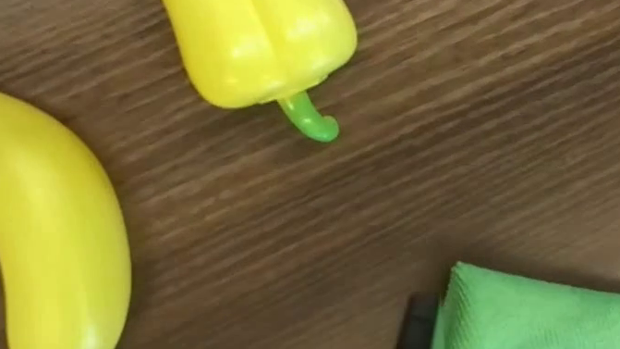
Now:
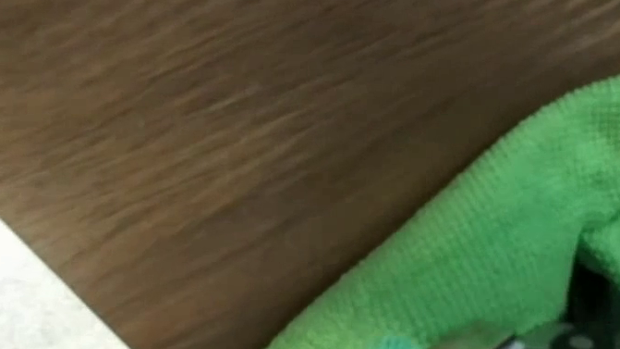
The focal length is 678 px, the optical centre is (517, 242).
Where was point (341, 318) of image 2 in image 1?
out of view
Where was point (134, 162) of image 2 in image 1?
out of view
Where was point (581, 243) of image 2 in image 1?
out of view
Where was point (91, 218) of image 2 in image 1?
out of view
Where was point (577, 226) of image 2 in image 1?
out of view
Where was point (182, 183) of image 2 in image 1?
out of view
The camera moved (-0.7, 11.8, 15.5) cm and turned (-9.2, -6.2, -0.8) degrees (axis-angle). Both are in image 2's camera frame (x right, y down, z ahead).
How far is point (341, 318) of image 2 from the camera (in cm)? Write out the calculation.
Same point in image 1: out of view, so can't triangulate
Estimated depth: about 15.2 cm
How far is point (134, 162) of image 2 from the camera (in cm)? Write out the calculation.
Same point in image 1: out of view, so can't triangulate
Estimated depth: about 14.2 cm
